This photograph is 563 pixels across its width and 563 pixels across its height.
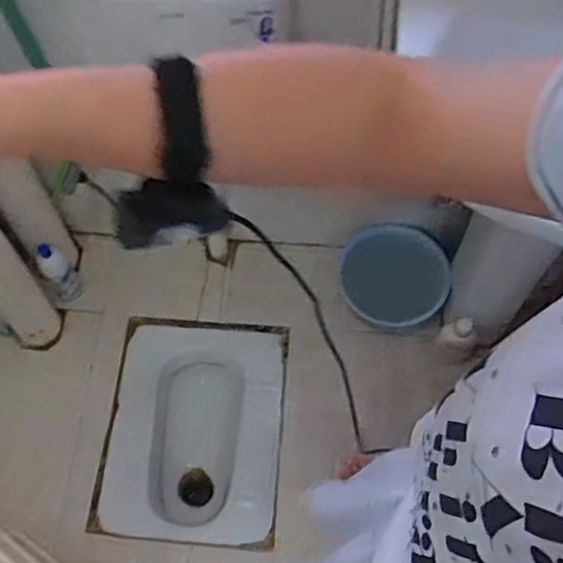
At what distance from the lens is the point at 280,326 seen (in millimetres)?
1597

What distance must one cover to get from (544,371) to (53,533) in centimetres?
127.9

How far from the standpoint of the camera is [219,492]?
1.555m

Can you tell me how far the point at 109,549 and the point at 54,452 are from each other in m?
0.249

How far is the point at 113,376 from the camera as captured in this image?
1.537 metres

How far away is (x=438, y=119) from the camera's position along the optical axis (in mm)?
401

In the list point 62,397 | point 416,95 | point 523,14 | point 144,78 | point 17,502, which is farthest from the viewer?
point 62,397

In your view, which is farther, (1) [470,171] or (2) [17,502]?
(2) [17,502]

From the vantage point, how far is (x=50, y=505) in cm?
133.7

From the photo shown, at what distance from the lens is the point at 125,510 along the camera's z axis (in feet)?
4.568

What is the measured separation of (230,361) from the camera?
5.194 feet

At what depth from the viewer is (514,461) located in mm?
305

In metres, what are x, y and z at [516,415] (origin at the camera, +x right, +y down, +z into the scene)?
(0.111, 0.065, 0.315)

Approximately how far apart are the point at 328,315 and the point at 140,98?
48.53 inches

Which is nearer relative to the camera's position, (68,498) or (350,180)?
(350,180)

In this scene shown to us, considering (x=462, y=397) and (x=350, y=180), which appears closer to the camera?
(x=462, y=397)

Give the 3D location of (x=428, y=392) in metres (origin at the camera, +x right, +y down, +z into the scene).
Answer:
(0.337, 0.261, 1.510)

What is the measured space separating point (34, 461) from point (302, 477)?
0.595 metres

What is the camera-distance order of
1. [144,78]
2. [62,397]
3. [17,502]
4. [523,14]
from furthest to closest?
1. [62,397]
2. [17,502]
3. [523,14]
4. [144,78]

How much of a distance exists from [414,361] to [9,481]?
95.5 centimetres

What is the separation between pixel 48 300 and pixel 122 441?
14.89 inches

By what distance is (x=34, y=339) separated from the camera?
4.903 feet

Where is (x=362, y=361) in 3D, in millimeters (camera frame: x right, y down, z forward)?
(188, 193, 1535)
